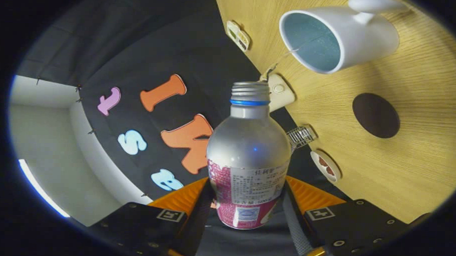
### need width of the bottle at (249, 151)
5.8cm

### How far off is the bottle at (249, 151) from whoever took this picture?
9.8cm

